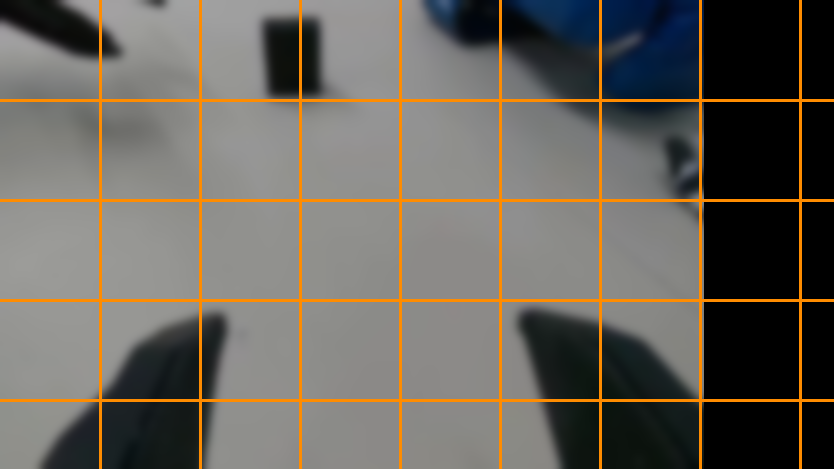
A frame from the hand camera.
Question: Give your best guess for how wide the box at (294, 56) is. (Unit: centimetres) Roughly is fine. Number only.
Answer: 4

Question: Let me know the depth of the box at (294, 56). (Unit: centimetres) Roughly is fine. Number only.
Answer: 36

